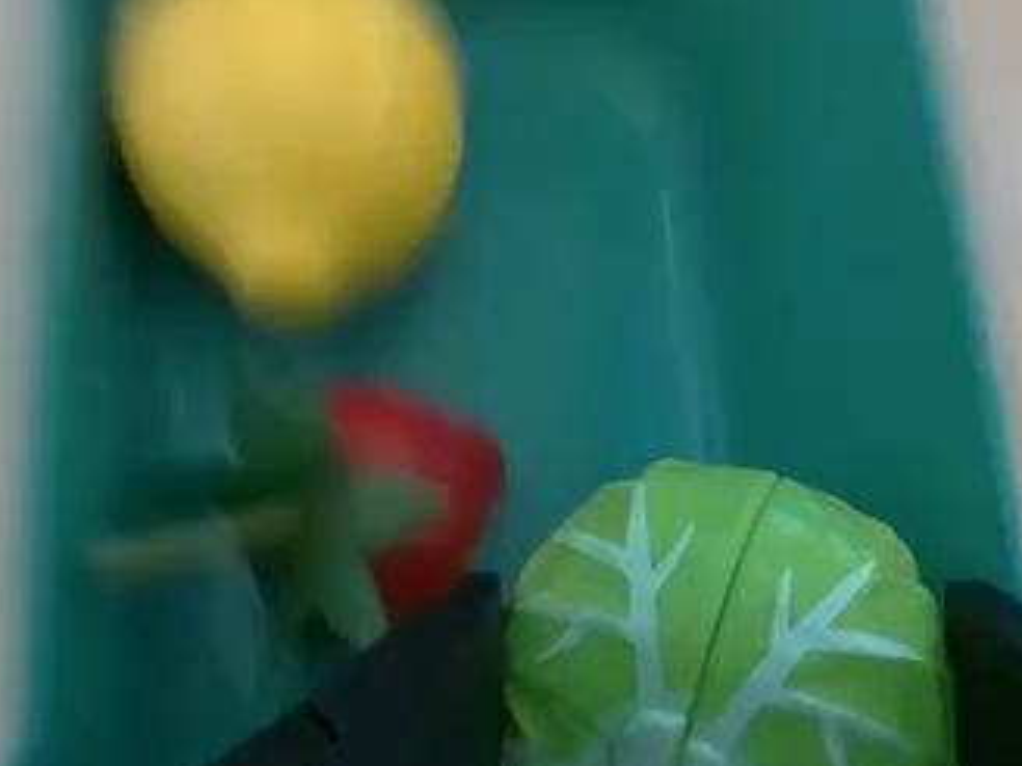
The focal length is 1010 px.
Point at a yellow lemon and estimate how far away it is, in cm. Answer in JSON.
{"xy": [285, 88], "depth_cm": 12.4}
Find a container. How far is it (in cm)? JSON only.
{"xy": [687, 297], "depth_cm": 17.4}
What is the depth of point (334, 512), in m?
0.12
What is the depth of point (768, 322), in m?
0.16
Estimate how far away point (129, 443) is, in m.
0.14
